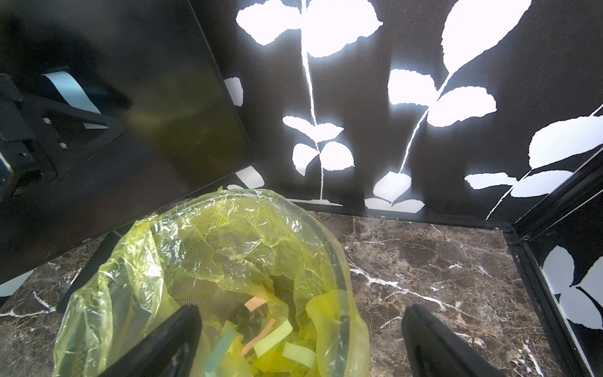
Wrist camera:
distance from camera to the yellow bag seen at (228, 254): 31.2 cm
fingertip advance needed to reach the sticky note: 18.5 cm
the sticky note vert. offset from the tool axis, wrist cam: 8.1 cm up
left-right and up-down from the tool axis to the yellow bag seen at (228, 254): 10.5 cm left and 12.6 cm down
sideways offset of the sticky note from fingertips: 24.7 cm left
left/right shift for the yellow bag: 10.5 cm left
